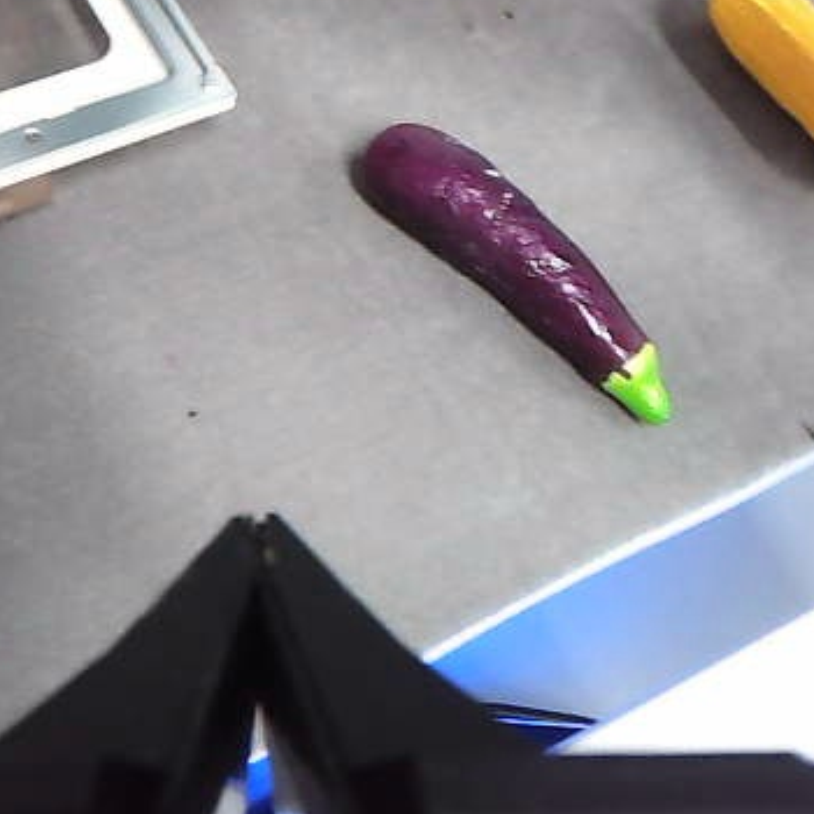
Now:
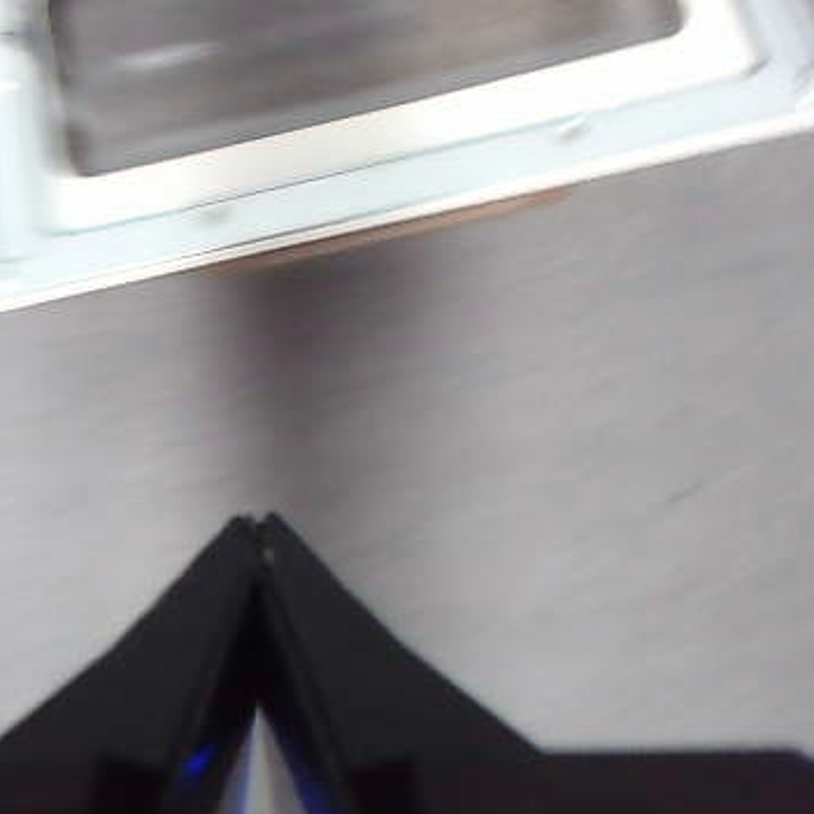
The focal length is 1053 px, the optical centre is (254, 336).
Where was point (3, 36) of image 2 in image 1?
out of view
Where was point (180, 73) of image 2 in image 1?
out of view
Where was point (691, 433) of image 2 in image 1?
[187, 373]
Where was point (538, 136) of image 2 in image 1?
[6, 142]
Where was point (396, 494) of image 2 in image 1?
out of view
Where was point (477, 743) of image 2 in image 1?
on the gripper
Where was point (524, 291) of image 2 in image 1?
[29, 285]
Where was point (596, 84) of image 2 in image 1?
[48, 99]
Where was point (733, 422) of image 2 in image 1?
[218, 357]
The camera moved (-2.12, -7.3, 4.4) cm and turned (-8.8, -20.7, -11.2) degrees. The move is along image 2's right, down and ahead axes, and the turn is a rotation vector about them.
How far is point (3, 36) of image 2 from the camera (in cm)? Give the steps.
In image 1: out of view, so can't triangulate
Estimated depth ≈ 38.2 cm
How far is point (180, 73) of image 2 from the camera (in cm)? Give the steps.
In image 1: out of view, so can't triangulate
Estimated depth ≈ 42.2 cm
